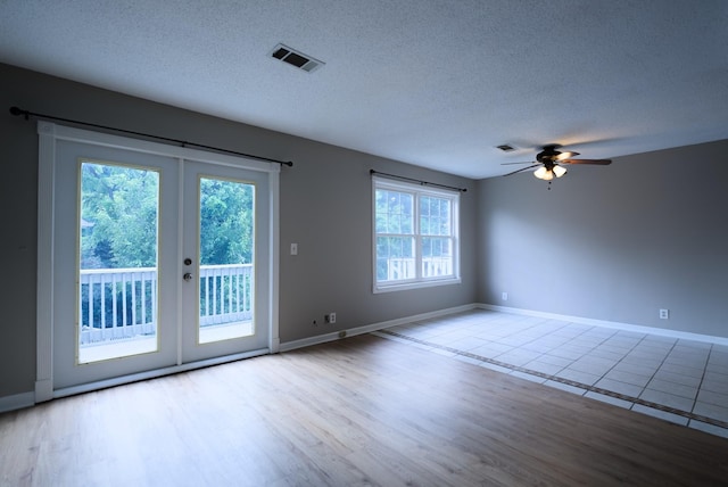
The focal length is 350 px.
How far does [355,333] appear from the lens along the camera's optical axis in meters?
4.75

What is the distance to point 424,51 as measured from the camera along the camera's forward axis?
2.38 m

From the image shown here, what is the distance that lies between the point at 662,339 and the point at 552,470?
154 inches

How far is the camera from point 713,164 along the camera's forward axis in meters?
4.41

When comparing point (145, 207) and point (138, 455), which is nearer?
point (138, 455)

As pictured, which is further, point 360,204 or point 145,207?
point 360,204

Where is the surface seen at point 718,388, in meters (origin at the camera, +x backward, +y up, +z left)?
(-3.01, -1.25, -3.06)

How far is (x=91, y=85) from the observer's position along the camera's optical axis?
2906mm

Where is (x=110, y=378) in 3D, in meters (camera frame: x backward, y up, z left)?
(-3.01, -1.16, 2.18)

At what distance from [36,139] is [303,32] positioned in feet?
7.40

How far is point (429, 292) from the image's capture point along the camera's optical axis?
5.87 metres

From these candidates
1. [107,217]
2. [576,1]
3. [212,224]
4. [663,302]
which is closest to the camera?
[576,1]

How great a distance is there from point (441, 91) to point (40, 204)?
3324 millimetres

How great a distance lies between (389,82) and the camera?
283 centimetres

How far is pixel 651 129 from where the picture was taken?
3.89m

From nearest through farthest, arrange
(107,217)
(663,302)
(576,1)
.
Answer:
(576,1) → (107,217) → (663,302)

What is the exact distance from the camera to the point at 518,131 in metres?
3.99

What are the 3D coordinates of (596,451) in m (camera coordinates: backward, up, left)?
(-2.11, -1.25, -1.40)

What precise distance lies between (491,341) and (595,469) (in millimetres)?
2515

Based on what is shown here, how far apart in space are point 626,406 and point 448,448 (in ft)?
5.22

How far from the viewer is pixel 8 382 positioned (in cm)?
257

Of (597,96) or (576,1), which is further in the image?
(597,96)

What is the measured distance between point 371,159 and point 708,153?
4315mm
